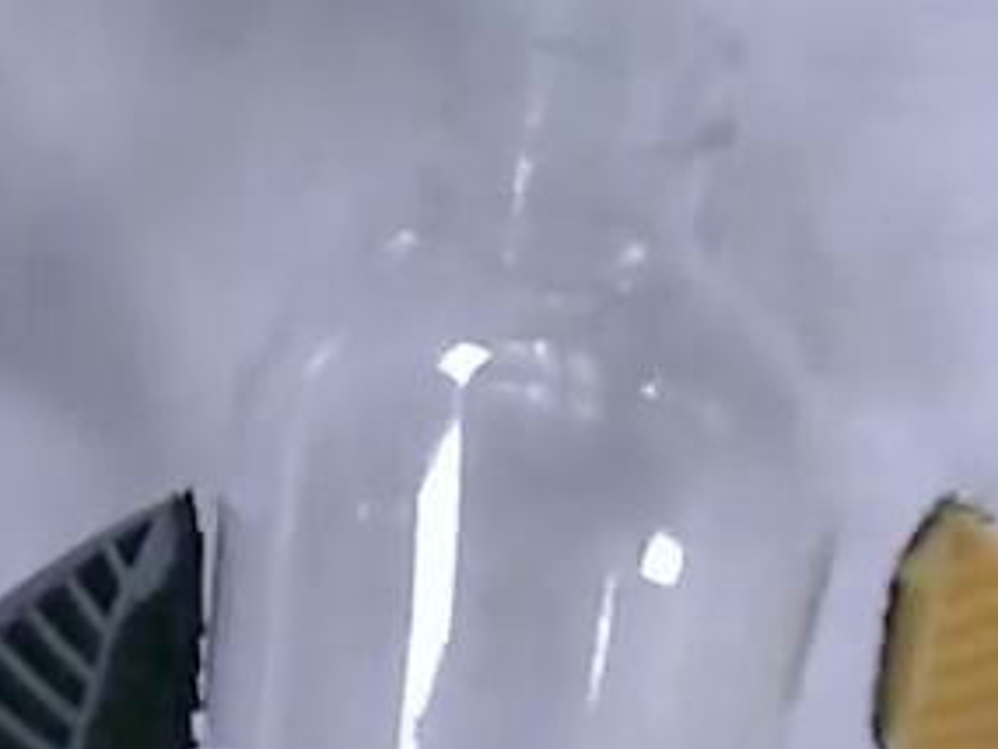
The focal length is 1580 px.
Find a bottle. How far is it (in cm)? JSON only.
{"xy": [523, 530], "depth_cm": 12.4}
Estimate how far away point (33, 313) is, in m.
0.131
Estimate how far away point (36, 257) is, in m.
0.129
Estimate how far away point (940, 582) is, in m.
0.116
